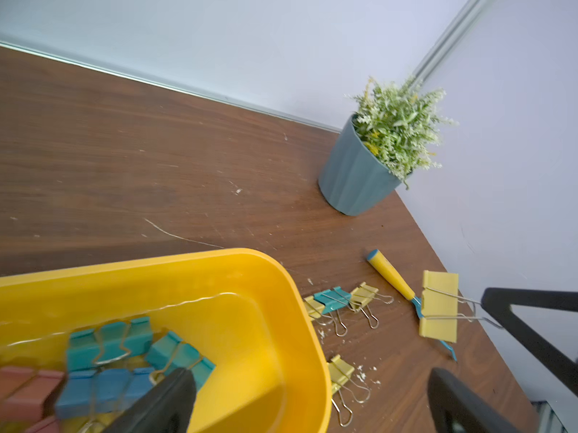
For this image, determine the depth of pixel 140,215. Report lengths in millimetres. 277 mm
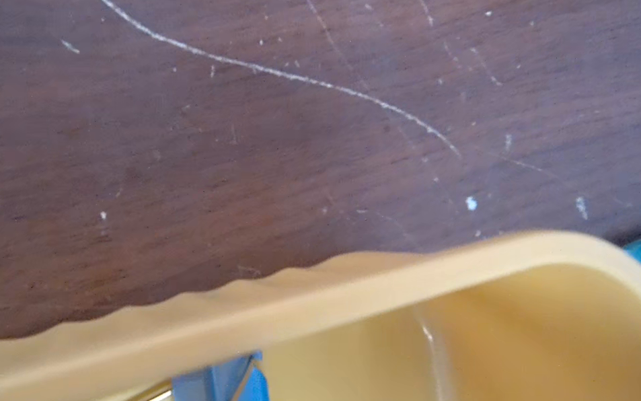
For this image, determine the depth of pixel 47,241. Report lengths in millimetres. 102 mm
